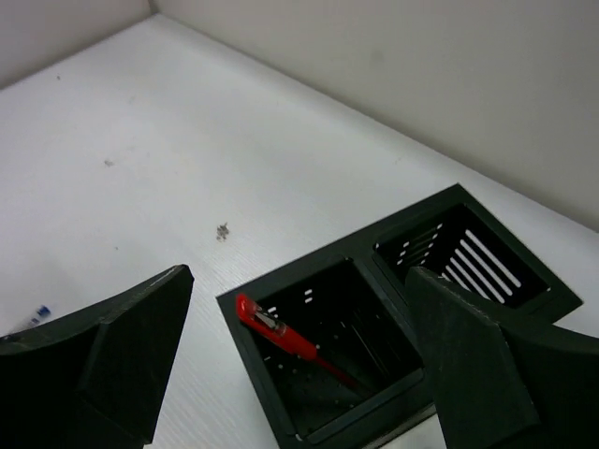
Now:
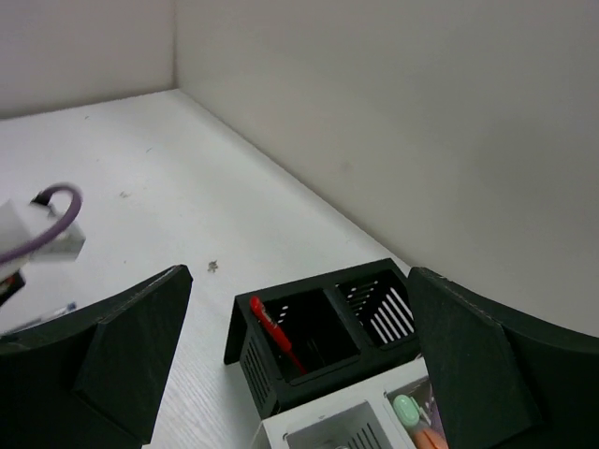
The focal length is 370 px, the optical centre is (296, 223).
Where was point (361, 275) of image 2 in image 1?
[414, 223]
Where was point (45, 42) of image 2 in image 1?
out of view
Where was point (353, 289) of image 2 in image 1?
[405, 244]
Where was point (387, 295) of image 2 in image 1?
[461, 240]
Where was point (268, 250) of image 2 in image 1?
[291, 195]
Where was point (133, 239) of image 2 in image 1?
[123, 217]
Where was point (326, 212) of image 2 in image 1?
[362, 127]
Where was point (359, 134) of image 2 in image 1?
[387, 0]
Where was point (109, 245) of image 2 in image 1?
[97, 230]
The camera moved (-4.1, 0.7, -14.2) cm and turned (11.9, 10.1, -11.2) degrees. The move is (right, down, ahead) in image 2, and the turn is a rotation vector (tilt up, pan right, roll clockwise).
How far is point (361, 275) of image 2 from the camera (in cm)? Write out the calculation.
Same point in image 1: (414, 223)
Lens distortion: small
Corrected for the turn = (414, 223) rotated by (-11.9, -10.1, 11.2) degrees = (338, 316)
Shift in y = 316 - 275 = 41 px
Pixels from centre = 316 - 223 = 93 px
Depth = (focal length * move down - pixels from centre * move ahead) / shift = (370 * 0.7 - 93 * (-14.2)) / 41 = (259 - (-1320.6)) / 41 = 1579.6 / 41 = 38.5 cm
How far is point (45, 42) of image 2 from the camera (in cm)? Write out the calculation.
Same point in image 1: out of view, so can't triangulate
Depth ~ 63.3 cm
